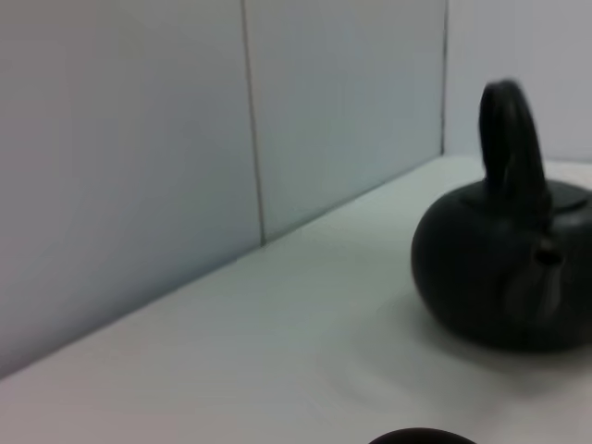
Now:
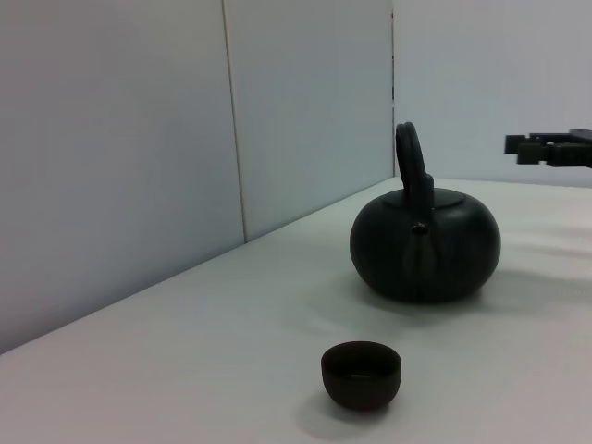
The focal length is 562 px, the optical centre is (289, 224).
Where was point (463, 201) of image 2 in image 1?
[586, 201]
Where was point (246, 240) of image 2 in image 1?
[263, 242]
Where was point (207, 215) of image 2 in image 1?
[212, 210]
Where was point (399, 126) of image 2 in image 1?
[490, 85]
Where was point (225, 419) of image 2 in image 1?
out of view
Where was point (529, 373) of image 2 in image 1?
out of view
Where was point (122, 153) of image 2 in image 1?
[90, 128]
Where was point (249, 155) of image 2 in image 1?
[267, 131]
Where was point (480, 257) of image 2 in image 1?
out of view
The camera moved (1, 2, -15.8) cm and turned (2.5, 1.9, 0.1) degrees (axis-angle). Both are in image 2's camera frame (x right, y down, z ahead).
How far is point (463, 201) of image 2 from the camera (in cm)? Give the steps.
Same point in image 1: (586, 201)
Lens distortion: small
With the camera's turn undone = (586, 201) rotated by (-2.5, -1.9, -0.1) degrees = (562, 225)
Disparity in x = 562 - 463 = 99 px
Pixels from centre = 562 - 289 = 273 px
Depth = (focal length * move right - pixels from centre * move ahead) / disparity = (562 * 1 - 273 * (-15.8)) / 99 = (562 - (-4313.4)) / 99 = 4875.4 / 99 = 49.2 cm
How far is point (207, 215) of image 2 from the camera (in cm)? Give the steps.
Same point in image 1: (212, 210)
Lens distortion: small
With the camera's turn undone = (212, 210) rotated by (-2.5, -1.9, -0.1) degrees = (193, 235)
Disparity in y = 235 - 215 = 20 px
Pixels from centre = 235 - 224 = 11 px
Depth = (focal length * move down - pixels from centre * move ahead) / disparity = (562 * 2 - 11 * (-15.8)) / 20 = (1124 - (-173.8)) / 20 = 1297.8 / 20 = 64.9 cm
